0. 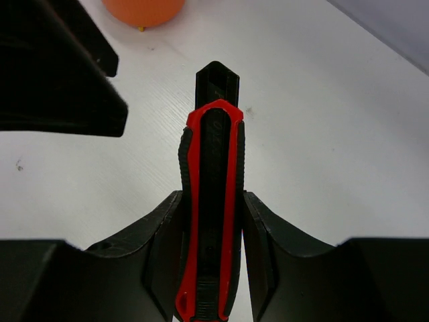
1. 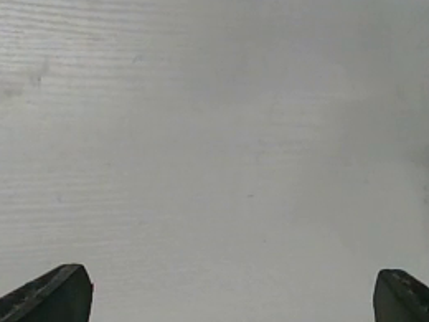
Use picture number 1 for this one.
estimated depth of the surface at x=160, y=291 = 0.347 m.
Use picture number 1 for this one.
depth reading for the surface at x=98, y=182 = 0.344 m.
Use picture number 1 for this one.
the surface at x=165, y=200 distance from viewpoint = 0.349 m.
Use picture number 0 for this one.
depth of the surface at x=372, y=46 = 0.446 m.
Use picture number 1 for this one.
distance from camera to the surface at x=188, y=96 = 0.353 m.
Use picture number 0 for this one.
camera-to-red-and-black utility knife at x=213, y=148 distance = 0.127 m.
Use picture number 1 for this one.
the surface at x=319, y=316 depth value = 0.361 m.
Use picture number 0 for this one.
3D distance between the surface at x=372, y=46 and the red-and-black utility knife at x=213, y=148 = 0.461 m.
